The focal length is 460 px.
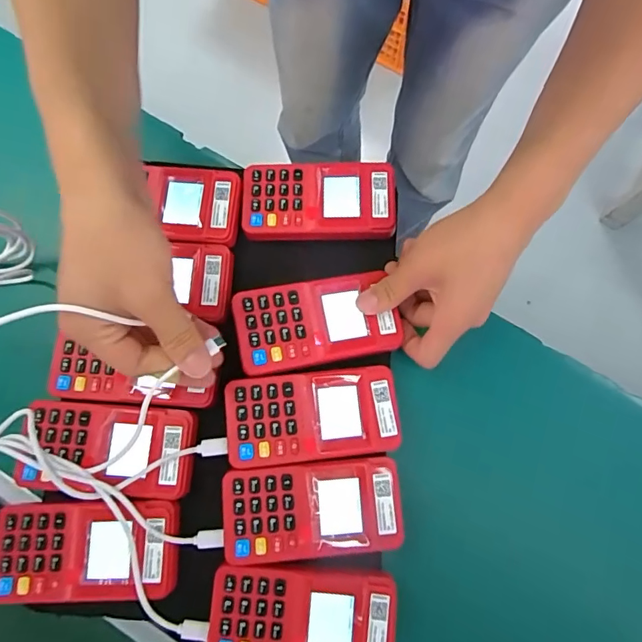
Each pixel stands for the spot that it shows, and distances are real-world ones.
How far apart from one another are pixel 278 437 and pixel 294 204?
17.9cm

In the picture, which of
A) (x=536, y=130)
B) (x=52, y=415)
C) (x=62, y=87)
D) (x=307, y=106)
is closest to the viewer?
(x=62, y=87)

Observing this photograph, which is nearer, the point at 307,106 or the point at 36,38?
the point at 36,38

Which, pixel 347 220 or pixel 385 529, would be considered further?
pixel 347 220

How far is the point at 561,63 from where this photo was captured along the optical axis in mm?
292

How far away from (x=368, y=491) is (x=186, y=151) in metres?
0.323

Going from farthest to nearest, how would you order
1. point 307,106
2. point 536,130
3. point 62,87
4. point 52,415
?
point 307,106 → point 52,415 → point 536,130 → point 62,87

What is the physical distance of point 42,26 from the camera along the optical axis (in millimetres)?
241

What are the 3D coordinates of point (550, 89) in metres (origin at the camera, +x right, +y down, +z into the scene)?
(0.147, -0.148, 0.294)

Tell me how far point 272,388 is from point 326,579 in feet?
0.424

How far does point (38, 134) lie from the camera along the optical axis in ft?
1.957

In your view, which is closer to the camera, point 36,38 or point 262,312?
point 36,38

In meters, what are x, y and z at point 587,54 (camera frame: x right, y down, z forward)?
(0.158, -0.157, 0.272)

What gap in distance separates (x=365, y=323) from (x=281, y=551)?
0.166 metres

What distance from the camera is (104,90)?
24.8 cm

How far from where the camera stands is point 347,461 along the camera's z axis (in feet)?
1.044

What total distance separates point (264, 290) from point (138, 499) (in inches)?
6.48

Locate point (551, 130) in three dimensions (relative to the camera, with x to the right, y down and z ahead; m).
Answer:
(0.139, -0.114, 0.277)

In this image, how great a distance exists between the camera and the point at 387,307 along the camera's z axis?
13.27 inches

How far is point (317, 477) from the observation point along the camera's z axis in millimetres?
315

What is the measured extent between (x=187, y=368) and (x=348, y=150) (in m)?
0.699

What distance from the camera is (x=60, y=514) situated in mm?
310

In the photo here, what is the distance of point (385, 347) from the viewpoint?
1.125 feet
